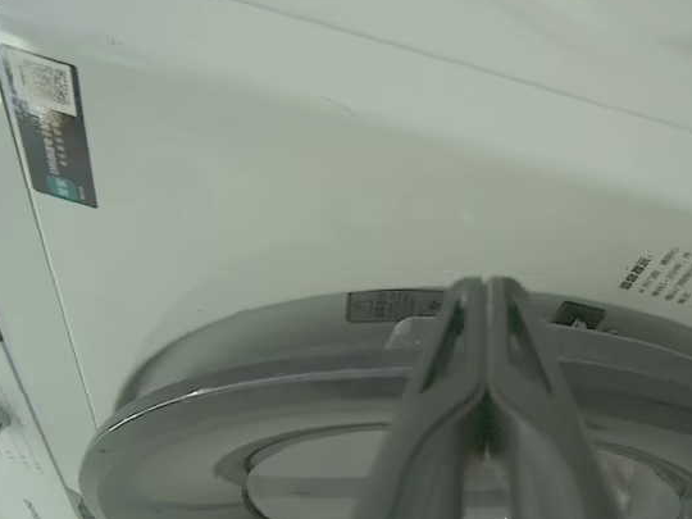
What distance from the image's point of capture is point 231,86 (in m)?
0.17

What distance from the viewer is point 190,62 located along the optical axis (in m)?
0.17

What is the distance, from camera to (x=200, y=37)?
0.17 meters

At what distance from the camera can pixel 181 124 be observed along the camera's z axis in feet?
0.59
